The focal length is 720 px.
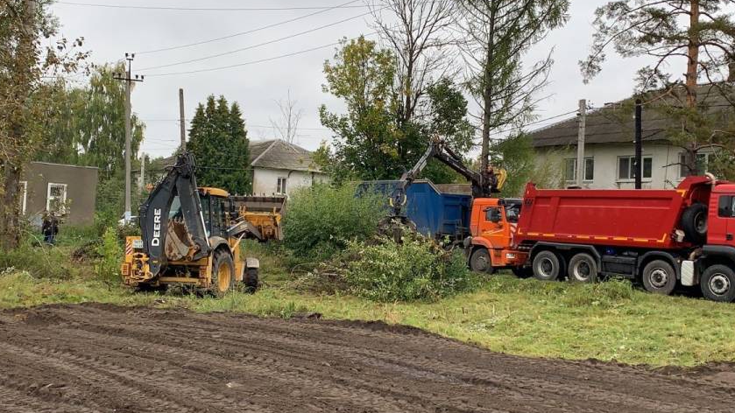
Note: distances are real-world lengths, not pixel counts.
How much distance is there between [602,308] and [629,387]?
6.01 m

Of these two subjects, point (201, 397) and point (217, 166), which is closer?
point (201, 397)

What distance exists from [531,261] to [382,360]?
445 inches

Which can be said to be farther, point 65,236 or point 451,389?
point 65,236

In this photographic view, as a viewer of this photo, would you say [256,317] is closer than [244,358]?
No

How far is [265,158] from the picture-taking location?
54.1 m

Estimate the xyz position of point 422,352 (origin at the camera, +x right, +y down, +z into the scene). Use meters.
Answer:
(0.70, 1.85, 9.16)

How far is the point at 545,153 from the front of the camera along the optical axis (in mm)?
34769

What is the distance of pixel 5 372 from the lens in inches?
289

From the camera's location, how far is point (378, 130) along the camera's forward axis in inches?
1131

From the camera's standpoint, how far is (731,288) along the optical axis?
14.8 m

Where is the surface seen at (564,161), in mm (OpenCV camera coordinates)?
(9326, -2135, 33849)

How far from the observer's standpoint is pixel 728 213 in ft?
49.2

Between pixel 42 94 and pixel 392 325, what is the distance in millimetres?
12417

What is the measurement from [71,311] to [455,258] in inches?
318

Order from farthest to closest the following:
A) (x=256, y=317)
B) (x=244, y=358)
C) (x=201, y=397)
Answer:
(x=256, y=317) > (x=244, y=358) > (x=201, y=397)

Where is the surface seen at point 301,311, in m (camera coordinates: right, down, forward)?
(-1.15, 1.84, 12.74)

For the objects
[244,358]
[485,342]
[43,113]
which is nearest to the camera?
[244,358]

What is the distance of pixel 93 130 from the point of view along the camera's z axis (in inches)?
2525

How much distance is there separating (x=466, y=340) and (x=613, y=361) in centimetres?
209

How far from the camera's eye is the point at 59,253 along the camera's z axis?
18.8 metres

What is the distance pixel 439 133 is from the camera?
28.8 m

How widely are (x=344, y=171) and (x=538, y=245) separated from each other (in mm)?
11990
